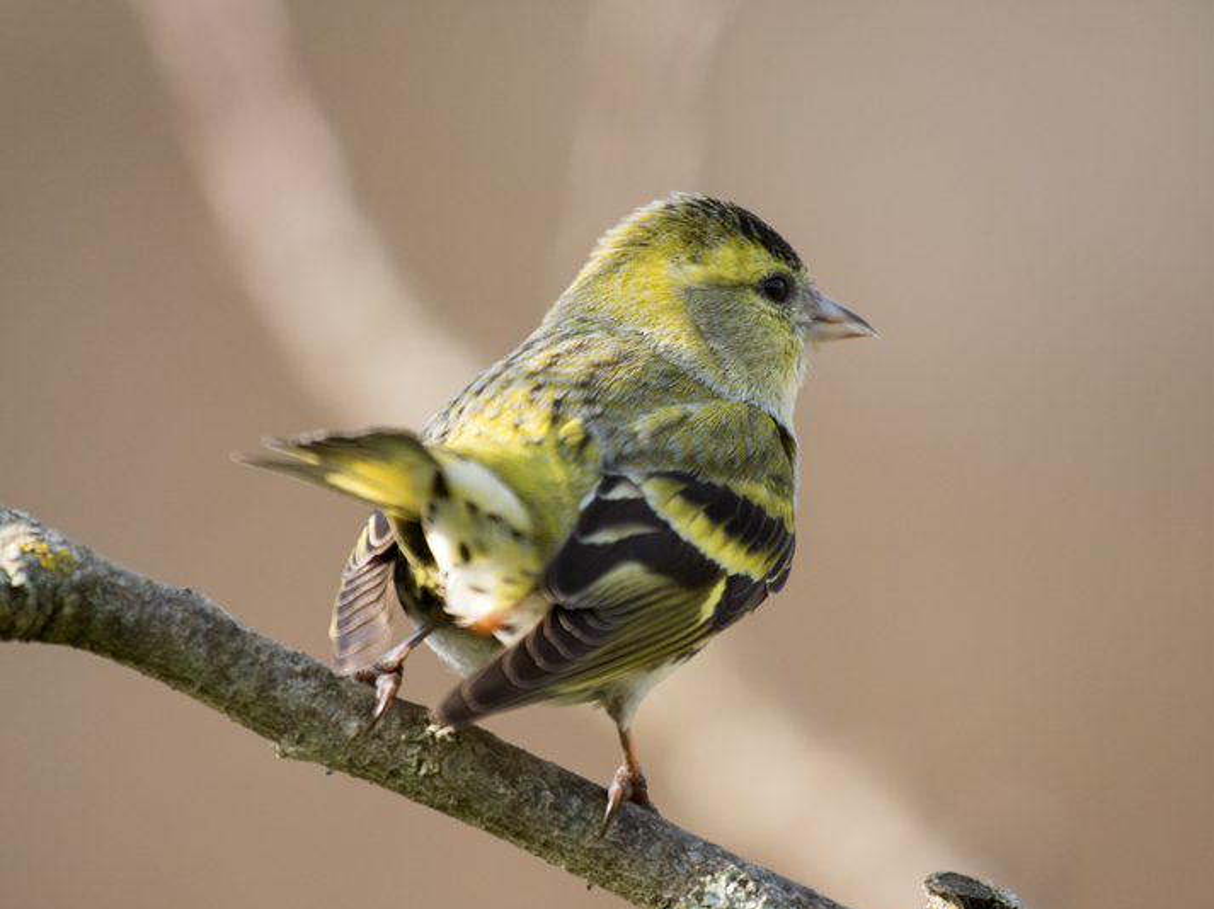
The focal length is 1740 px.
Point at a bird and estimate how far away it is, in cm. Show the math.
Pixel: (591, 480)
Edge pixels: (377, 715), (795, 256)
Apparent size = sqrt((795 - 377)**2 + (715 - 256)**2) = 621 px
Physical size ~ 6.3 cm
Depth = focal length * physical size / apparent size = 1740 * 6.3 / 621 = 17.7 cm
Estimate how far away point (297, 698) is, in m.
0.150
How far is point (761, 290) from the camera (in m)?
0.219
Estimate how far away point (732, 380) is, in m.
0.207
